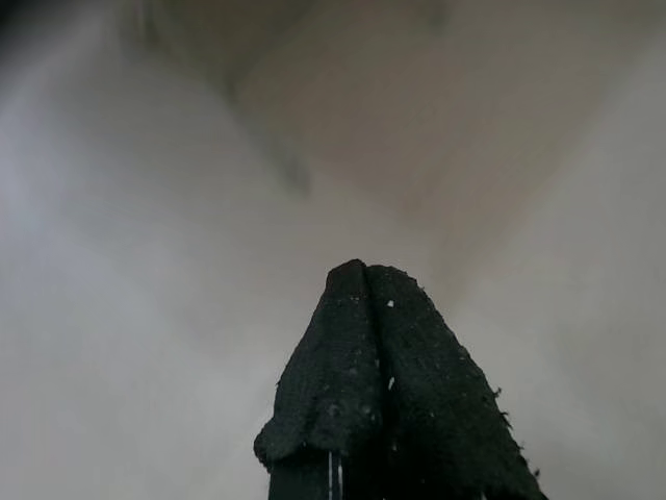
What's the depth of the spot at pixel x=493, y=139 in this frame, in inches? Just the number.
33.2

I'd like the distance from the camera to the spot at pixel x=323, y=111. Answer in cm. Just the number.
89.3

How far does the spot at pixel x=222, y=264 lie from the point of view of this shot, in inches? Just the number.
32.9

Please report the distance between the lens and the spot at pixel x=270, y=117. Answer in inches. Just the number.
35.8

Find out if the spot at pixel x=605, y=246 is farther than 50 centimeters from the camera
yes

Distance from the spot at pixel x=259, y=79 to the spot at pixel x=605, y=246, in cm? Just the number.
79.1

